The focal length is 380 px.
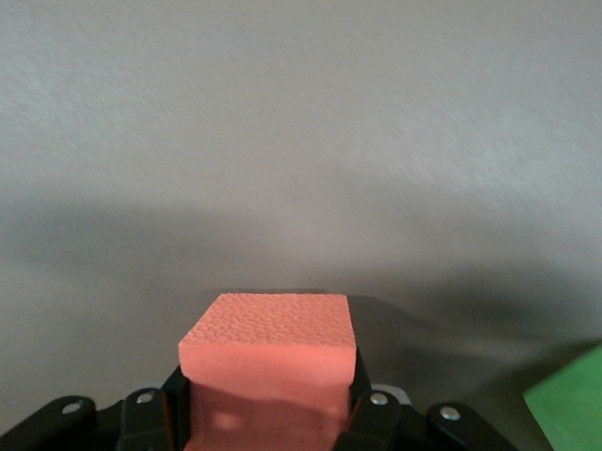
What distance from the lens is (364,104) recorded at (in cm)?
19.0

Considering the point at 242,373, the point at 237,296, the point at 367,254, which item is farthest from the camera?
the point at 367,254

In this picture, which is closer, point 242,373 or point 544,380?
point 242,373

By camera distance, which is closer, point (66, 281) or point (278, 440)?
point (278, 440)

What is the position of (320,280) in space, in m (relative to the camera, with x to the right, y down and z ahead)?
(0.010, 0.029, 0.198)

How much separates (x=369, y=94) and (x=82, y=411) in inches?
6.83

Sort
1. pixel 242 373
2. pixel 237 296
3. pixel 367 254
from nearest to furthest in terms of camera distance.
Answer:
pixel 242 373 < pixel 237 296 < pixel 367 254

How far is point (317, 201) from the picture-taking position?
195mm

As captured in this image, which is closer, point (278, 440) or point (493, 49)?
point (278, 440)

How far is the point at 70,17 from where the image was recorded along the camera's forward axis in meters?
0.184

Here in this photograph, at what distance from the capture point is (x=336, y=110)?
19.1cm

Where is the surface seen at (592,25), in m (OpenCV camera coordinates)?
(0.143, -0.099, 0.189)

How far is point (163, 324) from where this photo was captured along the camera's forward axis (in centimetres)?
19.9

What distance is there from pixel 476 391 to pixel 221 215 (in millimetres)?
167

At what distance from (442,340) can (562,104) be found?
0.444 feet

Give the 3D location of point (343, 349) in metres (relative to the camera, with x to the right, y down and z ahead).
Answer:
(0.014, 0.041, 0.126)

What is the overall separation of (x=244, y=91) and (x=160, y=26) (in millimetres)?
51

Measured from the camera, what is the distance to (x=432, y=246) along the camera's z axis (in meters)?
0.198

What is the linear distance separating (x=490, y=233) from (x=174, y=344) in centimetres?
17.6

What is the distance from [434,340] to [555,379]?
69mm

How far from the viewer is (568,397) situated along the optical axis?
0.618 ft

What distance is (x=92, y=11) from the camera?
0.184 m

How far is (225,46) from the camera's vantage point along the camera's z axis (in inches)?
7.36
